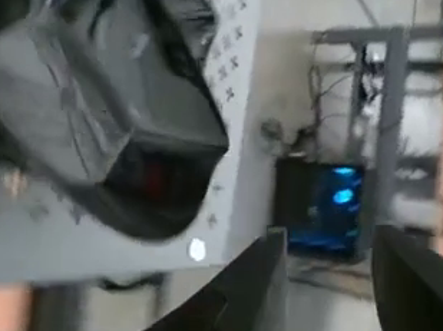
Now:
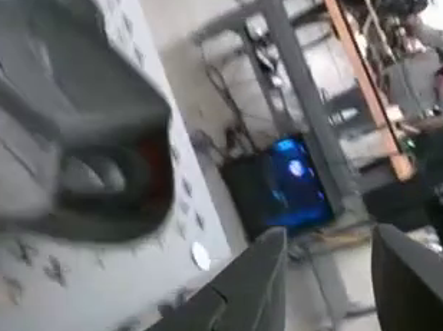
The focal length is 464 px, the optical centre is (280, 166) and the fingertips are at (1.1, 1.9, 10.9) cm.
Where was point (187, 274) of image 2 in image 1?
[180, 263]
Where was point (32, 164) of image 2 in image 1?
[103, 142]
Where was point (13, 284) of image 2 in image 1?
[41, 209]
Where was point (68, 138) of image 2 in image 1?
[136, 134]
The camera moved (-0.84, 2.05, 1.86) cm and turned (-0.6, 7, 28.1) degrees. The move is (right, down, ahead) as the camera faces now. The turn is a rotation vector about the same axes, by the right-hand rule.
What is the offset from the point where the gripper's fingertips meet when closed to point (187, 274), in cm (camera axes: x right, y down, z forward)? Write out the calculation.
In image 1: (180, 263)
Lens distortion: small
With the camera's turn undone = (180, 263) rotated by (0.6, -7, -28.1) degrees = (180, 311)
Parallax in y = 311 - 274 = 37 px
Pixels from centre = 311 - 166 = 145 px
Depth = (focal length * move down - pixels from centre * move ahead) / parallax = (464 * 2.05 - 145 * 1.86) / 37 = (951.2 - 269.7) / 37 = 681.5 / 37 = 18.4 cm
Right of the camera = (x - centre x) * depth / focal length = (187 - 280) * 18.4 / 464 = -3.7 cm
Down from the camera = (y - centre y) * depth / focal length = (274 - 166) * 18.4 / 464 = 4.3 cm
From the fingertips = (right, down, depth) - fingertips = (-3.7, 4.3, 18.4) - (1.1, 1.9, 10.9) = (-4.8, 2.4, 7.5) cm
Between the fingers? no
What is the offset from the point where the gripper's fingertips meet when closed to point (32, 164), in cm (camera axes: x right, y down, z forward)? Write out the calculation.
In image 1: (103, 142)
Lens distortion: small
With the camera's turn undone = (103, 142) rotated by (0.6, -7, -28.1) degrees = (46, 241)
Parallax in y = 241 - 164 = 77 px
Pixels from centre = 241 - 166 = 75 px
Depth = (focal length * move down - pixels from centre * move ahead) / parallax = (464 * 2.05 - 75 * 1.86) / 77 = (951.2 - 139.5) / 77 = 811.7 / 77 = 10.5 cm
Right of the camera = (x - centre x) * depth / focal length = (32 - 280) * 10.5 / 464 = -5.6 cm
Down from the camera = (y - centre y) * depth / focal length = (164 - 166) * 10.5 / 464 = 0.0 cm
From the fingertips = (right, down, depth) - fingertips = (-5.6, 0.0, 10.5) - (1.1, 1.9, 10.9) = (-6.7, -1.9, -0.4) cm
Between the fingers? no
